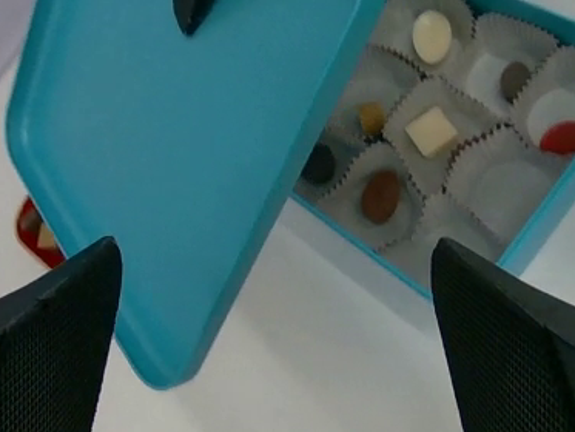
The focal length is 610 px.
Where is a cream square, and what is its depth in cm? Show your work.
Position in the image: (430, 131)
Opposite edges: (414, 145), (448, 120)
Apparent size = √((448 − 414)² + (145 − 120)²) = 42 px
Actual size ≈ 2.8 cm
Depth = focal length × actual size / apparent size = 610 × 2.8 / 42 = 40.7 cm
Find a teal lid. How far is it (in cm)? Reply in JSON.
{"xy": [159, 139], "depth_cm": 24.3}
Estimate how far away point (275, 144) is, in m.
0.20
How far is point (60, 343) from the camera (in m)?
0.11
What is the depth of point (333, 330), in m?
0.41
